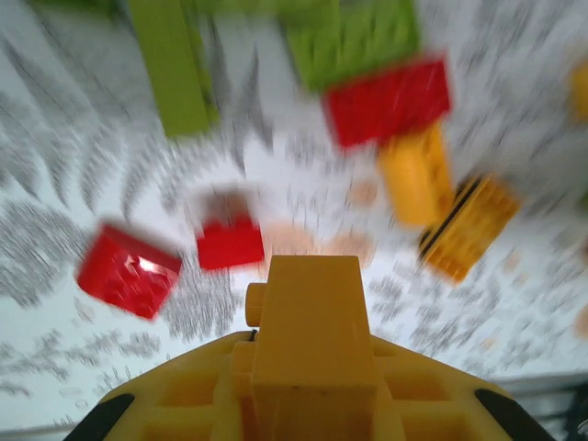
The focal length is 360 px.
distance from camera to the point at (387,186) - 7.7 in
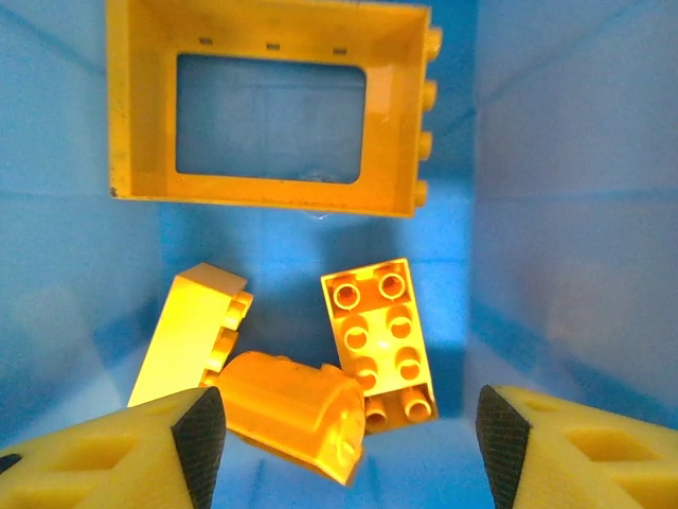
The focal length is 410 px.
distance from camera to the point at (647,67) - 3.1 in
